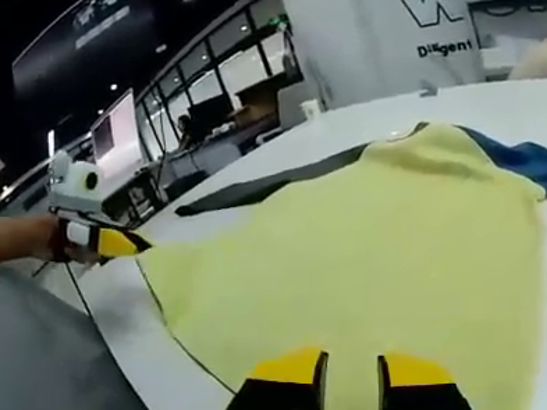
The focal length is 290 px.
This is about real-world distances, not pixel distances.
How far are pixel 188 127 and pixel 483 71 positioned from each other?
112.92 inches

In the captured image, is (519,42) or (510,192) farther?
(519,42)

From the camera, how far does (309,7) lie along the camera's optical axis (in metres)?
2.398

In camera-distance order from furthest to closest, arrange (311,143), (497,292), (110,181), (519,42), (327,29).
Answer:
(327,29) > (519,42) > (110,181) > (311,143) > (497,292)

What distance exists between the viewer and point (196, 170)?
2894mm

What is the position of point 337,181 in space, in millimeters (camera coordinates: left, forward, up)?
(-90, 409, 34)

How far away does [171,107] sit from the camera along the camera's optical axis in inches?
224.81

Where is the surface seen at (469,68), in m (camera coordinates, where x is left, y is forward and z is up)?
(-1.648, 1.969, 1.265)

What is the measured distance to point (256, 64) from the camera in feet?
13.042

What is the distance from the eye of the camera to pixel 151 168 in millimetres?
858

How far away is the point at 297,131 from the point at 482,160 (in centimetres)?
82.7

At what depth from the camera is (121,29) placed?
3.245 m

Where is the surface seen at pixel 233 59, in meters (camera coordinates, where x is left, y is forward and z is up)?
(0.732, 4.198, 2.269)

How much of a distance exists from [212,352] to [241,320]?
37 millimetres

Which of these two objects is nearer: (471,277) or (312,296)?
(471,277)

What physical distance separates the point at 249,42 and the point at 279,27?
1.895 ft

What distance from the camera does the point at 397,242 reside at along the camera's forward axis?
22.7 centimetres

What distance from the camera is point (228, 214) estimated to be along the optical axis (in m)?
0.494

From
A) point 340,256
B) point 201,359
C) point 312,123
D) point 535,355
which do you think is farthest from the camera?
point 312,123

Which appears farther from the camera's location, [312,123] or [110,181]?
[312,123]

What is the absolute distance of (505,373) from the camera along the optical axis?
0.295 feet

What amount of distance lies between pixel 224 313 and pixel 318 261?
0.314 feet

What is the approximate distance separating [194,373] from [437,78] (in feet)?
9.362
